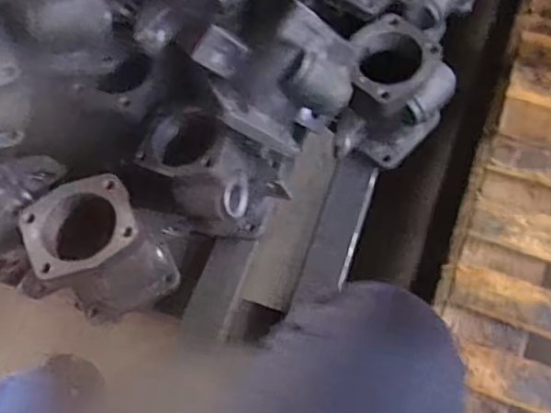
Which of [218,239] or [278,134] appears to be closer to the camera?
[278,134]

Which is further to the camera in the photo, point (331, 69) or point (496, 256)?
point (496, 256)

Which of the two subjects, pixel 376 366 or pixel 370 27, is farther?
pixel 370 27

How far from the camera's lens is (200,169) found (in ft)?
1.955

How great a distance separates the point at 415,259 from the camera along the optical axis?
81.7cm

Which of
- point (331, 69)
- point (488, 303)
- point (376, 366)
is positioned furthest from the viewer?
point (488, 303)

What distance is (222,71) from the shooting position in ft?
1.918

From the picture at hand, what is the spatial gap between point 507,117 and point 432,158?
0.525ft

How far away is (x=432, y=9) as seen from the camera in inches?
27.51

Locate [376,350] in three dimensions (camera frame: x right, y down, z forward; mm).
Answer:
(54, 77, 308)

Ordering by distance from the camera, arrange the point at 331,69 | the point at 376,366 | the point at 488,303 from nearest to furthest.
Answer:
the point at 376,366
the point at 331,69
the point at 488,303

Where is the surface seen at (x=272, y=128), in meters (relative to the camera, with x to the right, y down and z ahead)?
(-0.003, -0.080, 0.599)

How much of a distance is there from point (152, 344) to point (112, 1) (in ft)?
1.561

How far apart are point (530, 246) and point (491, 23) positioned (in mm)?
502

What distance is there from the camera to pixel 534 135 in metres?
0.757

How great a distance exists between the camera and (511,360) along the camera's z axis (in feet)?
1.994

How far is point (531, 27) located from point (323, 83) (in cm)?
40.0

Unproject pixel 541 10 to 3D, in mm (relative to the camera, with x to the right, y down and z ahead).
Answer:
(382, -282, 809)

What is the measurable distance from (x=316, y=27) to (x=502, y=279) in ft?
1.149

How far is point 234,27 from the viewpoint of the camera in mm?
615

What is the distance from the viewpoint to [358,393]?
30.6 cm

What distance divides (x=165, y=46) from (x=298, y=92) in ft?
0.583

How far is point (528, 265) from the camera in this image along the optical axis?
66.8cm
